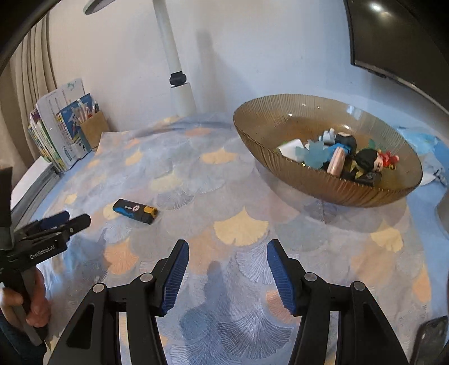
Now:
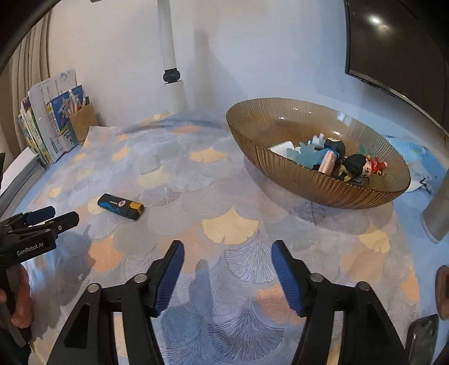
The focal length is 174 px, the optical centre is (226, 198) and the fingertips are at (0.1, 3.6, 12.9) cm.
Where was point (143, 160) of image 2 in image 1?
[155, 164]
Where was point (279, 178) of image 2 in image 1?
[287, 179]
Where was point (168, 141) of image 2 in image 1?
[180, 144]
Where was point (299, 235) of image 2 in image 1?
[309, 235]
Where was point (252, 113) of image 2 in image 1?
[261, 111]
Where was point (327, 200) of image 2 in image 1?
[337, 199]
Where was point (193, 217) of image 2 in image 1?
[205, 220]
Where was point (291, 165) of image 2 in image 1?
[297, 166]
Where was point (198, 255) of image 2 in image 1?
[210, 257]
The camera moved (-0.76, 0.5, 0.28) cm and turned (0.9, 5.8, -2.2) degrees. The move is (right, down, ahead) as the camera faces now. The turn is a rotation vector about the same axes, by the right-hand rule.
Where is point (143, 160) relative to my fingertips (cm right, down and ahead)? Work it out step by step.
Same point in image 1: (155, 164)
Lens distortion: too large to triangulate
Depth by eye: about 26.9 cm
Right of the camera: about -14.3 cm
Down from the camera: about -6.4 cm
Offset = (right, down, depth) - fingertips = (-14.3, -6.4, 26.9) - (0.1, 3.6, 12.9) = (-14.4, -10.0, 14.0) cm
Would the fingertips close on that exact spot? no
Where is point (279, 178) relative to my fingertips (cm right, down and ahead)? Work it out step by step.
Same point in image 1: (287, 179)
Lens distortion: too large to triangulate
Depth by eye: about 15.2 cm
Right of the camera: about 4.8 cm
Down from the camera: about -1.7 cm
Offset = (right, down, depth) - fingertips = (4.8, -1.7, 15.2) - (0.1, 3.6, 12.9) = (4.7, -5.3, 2.3) cm
Would the fingertips close on that exact spot? no
